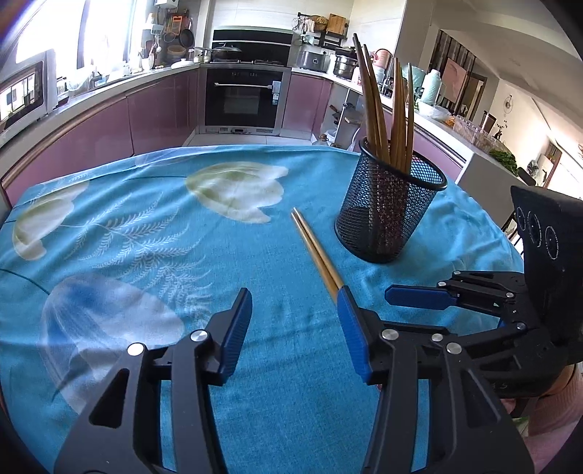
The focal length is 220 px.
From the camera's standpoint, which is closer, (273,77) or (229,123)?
(273,77)

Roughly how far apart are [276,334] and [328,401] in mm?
61

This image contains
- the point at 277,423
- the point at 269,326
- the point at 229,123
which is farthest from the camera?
the point at 229,123

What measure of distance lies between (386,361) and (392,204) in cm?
13.4

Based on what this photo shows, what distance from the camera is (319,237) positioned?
225 millimetres

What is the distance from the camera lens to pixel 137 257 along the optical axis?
0.162m

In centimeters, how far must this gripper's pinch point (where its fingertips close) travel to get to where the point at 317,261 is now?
7.3

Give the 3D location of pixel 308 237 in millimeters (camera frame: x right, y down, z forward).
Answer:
(14, 2, 219)

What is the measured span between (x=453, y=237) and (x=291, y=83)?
221.9 cm

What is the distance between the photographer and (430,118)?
0.789 meters

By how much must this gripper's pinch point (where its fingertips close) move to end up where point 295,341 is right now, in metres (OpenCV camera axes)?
(0.001, 0.039, 0.015)

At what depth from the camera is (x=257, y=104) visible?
199.9 cm

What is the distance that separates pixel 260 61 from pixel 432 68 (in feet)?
8.557

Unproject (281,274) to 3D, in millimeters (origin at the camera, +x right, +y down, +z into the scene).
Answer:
(-11, 32, 185)

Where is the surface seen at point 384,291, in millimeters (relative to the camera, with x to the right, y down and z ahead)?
(82, 51, 188)

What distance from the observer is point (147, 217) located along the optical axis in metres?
0.197

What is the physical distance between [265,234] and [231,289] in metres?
0.068

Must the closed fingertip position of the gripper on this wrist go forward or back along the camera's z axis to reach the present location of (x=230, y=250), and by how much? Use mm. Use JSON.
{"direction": "forward", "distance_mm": 63}

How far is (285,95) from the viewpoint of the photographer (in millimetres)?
1956

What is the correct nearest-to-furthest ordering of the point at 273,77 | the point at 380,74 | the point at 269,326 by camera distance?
the point at 269,326 → the point at 380,74 → the point at 273,77

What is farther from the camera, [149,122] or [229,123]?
[229,123]

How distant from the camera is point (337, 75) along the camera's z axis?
168.6 cm

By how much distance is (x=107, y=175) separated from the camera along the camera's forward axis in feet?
0.752

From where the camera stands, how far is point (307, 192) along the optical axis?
27.8cm

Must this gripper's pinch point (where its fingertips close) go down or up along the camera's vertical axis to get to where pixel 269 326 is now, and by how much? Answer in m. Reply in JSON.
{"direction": "down", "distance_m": 0.030}

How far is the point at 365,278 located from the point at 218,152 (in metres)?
0.254

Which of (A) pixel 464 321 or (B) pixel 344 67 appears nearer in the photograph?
(A) pixel 464 321
